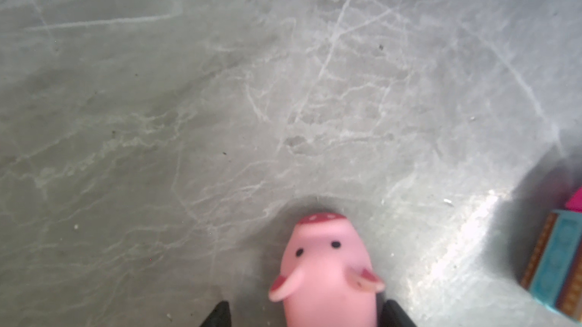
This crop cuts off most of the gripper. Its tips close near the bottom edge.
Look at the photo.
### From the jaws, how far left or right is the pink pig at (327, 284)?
0.7 centimeters right

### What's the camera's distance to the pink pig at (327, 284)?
~7.8 centimeters

